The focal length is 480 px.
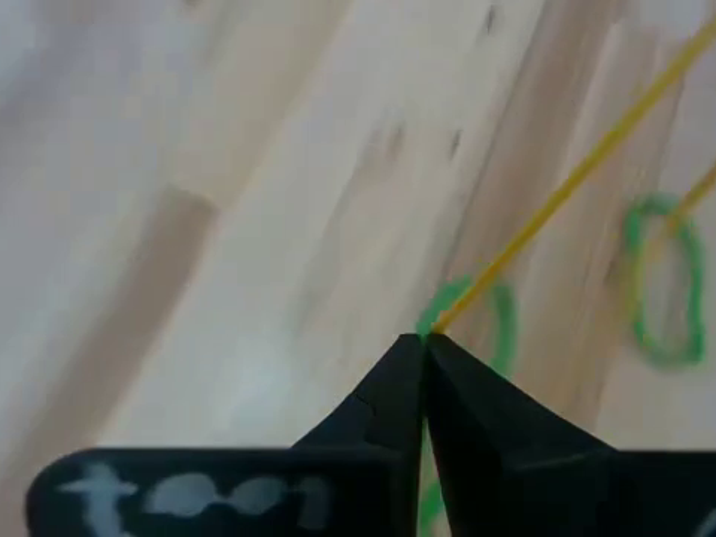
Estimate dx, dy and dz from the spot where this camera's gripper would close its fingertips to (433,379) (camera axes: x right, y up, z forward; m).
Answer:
(-0.002, 0.000, -0.022)

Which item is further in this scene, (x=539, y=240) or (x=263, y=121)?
(x=263, y=121)

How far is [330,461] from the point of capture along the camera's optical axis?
0.035 m

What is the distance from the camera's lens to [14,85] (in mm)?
247

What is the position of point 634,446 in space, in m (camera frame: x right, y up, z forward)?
(0.109, -0.070, 0.182)

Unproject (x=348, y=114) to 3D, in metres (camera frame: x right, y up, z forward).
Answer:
(-0.004, 0.075, 0.235)

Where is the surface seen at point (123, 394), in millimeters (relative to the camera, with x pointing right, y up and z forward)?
(-94, -51, 198)

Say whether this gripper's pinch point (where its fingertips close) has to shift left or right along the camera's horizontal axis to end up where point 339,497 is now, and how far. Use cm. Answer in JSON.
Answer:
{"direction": "left", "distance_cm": 1.7}

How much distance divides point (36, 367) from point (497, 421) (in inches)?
8.08

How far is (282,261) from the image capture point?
21.3 cm

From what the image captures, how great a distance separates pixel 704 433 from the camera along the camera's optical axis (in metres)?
0.182

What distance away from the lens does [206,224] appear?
220 millimetres

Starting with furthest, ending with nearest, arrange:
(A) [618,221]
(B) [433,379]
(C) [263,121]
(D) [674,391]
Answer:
(C) [263,121], (A) [618,221], (D) [674,391], (B) [433,379]

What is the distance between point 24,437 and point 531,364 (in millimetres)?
204

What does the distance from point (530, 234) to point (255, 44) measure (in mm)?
168

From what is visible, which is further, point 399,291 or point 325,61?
point 325,61

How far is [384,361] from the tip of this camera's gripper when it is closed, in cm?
2.2

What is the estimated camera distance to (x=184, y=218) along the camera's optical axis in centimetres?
22.1

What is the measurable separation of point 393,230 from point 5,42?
0.732 feet

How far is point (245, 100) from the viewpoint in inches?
9.44

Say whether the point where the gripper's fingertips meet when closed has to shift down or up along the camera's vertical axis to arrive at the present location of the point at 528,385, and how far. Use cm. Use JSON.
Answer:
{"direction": "down", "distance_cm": 2.7}

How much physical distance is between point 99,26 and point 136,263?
0.447ft

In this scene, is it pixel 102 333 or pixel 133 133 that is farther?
pixel 133 133

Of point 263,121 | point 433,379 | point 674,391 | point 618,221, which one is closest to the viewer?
point 433,379

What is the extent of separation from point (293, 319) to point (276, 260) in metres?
0.028

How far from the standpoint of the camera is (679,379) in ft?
0.621

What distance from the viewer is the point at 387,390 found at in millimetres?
76
